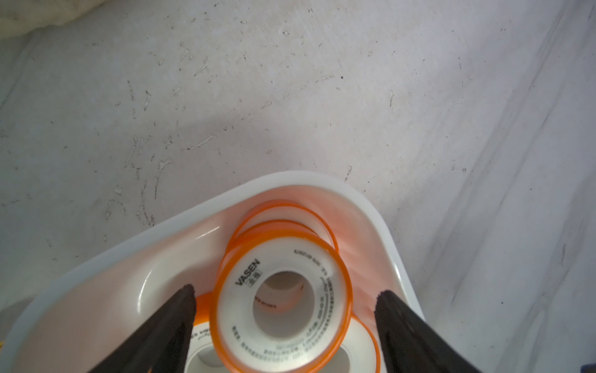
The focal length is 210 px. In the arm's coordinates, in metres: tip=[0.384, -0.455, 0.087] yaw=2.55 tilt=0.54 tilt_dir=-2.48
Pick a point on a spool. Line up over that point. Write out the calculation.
Spool: at (278, 246)
Where the gripper would land: (278, 259)
Offset right in the image ≈ -0.006 m
Offset up in the image ≈ 0.022 m
Image right, in the arm's axes = (cos(yaw), sin(yaw)) = (cos(2.55), sin(2.55)) = (-0.830, 0.558)
Image up, in the arm's axes = (-sin(yaw), cos(yaw)) = (-0.558, -0.830)
Move = offset right * image right + offset up * image up = -0.006 * (-0.830, 0.558) + 0.022 * (-0.558, -0.830) = (-0.007, -0.022) m
Goal = tip + move = (0.384, -0.455) + (-0.007, -0.022) = (0.377, -0.477) m
Length of the move = sqrt((-0.007)^2 + (-0.022)^2) = 0.023 m
Lined up already (within 0.02 m)? 0.023 >= 0.02, so no
